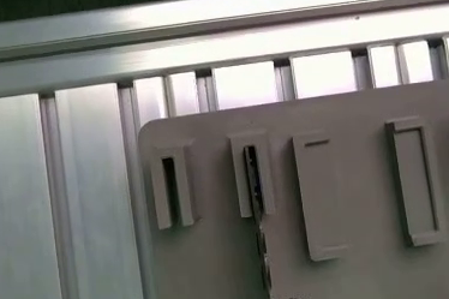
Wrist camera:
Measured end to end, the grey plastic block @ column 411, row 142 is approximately 2 inches.
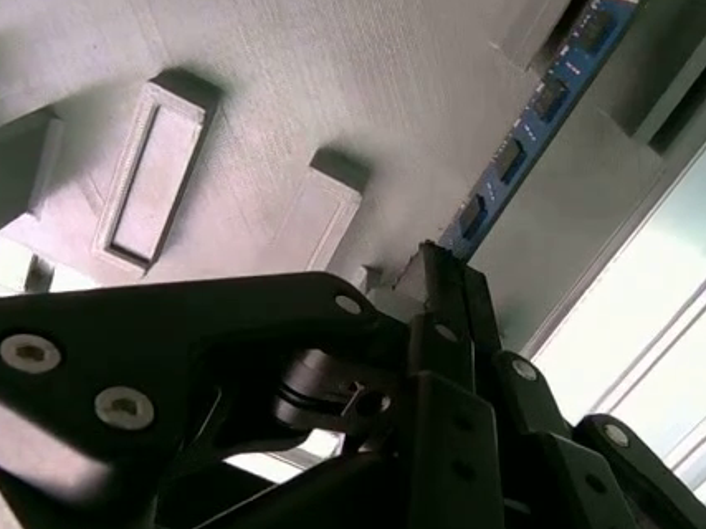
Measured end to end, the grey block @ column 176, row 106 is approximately 2 inches.
